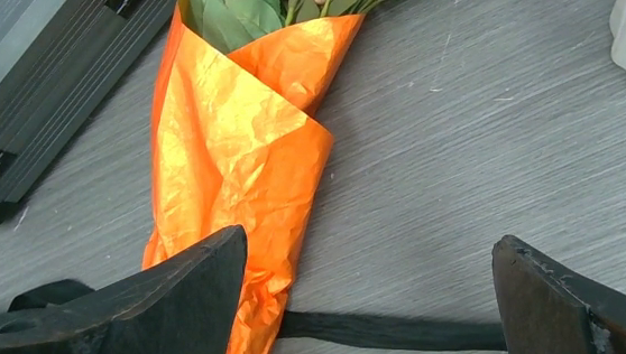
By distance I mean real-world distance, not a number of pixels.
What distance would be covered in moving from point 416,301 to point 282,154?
129 mm

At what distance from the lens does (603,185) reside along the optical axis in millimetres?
275

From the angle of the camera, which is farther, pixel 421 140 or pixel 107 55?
pixel 107 55

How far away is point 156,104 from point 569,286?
0.289 meters

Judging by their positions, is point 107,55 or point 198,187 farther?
point 107,55

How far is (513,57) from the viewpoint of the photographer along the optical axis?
0.317 metres

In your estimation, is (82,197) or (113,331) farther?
(82,197)

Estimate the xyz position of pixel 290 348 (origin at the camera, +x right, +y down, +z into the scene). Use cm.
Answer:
(-1.5, 12.0, 34.0)

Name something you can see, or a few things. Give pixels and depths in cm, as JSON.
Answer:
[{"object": "dark grey case", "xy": [11, 54], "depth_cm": 38.5}, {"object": "black printed ribbon", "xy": [393, 331], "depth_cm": 31.1}, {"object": "crinkled orange paper cone", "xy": [228, 143], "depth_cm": 29.3}]

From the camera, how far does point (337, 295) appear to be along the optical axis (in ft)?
1.095

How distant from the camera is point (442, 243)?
31.0 centimetres

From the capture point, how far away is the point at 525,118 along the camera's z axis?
0.305 metres

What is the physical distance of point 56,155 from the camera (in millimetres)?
477

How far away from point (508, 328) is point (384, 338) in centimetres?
19.7

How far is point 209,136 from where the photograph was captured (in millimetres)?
296

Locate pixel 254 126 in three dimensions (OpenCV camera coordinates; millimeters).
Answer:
(-33, -30, 291)

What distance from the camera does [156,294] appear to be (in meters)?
0.097

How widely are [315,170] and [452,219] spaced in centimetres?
9.5
